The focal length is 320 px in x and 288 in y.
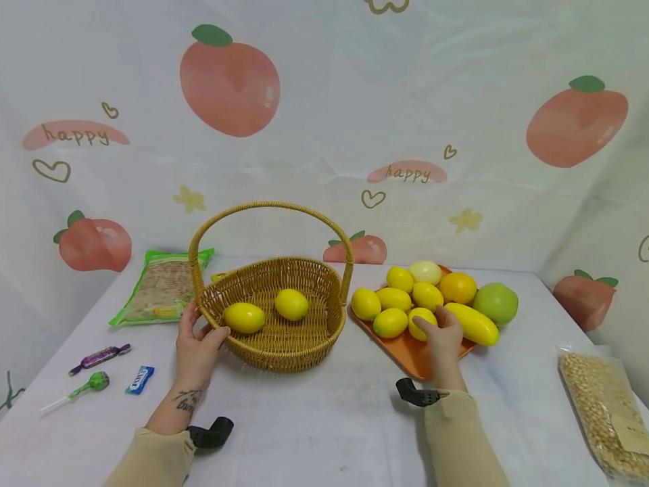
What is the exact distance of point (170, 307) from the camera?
0.591 metres

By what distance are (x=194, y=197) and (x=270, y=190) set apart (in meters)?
0.162

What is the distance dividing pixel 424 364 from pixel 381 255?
11.56 inches

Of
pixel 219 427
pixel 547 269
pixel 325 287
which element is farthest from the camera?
pixel 547 269

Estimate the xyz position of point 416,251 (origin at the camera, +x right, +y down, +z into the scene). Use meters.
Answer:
(0.229, 0.022, 0.776)

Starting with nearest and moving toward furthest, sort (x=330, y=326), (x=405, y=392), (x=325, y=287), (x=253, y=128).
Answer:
(x=405, y=392) → (x=253, y=128) → (x=330, y=326) → (x=325, y=287)

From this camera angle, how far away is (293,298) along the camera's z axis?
0.594 meters

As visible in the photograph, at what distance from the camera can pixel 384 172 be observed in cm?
60.4

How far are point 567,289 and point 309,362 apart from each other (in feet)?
2.114

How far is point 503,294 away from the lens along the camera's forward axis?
63.0 cm

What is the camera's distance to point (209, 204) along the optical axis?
0.658 meters

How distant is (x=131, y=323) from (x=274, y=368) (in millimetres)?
278

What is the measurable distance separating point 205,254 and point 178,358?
324mm

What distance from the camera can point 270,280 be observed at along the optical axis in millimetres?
674

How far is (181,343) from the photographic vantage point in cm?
46.7

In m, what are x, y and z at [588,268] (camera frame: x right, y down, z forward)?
(0.594, 0.062, 0.685)

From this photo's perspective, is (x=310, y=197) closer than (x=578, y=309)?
Yes

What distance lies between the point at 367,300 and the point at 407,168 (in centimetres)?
29.6

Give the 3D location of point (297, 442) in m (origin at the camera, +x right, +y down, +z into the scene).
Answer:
(-0.037, 0.311, 0.446)

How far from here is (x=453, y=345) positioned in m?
0.501

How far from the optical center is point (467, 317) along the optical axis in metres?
0.589

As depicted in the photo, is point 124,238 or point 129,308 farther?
point 124,238
